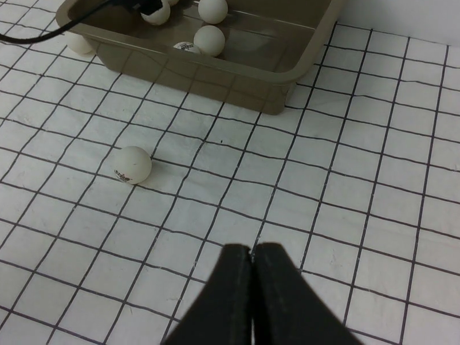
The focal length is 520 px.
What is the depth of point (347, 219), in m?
0.510
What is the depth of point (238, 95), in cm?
59.3
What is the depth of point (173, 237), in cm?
50.8
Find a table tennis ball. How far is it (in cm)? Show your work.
Pixel: (208, 40)
Endpoints: (199, 29), (222, 51)
Size in pixels = √((222 - 199)² + (51 - 29)²) = 32 px
True size ≈ 4.0 cm
Depth = focal length × true size / size in pixels = 520 × 4.0 / 32 = 65.0 cm
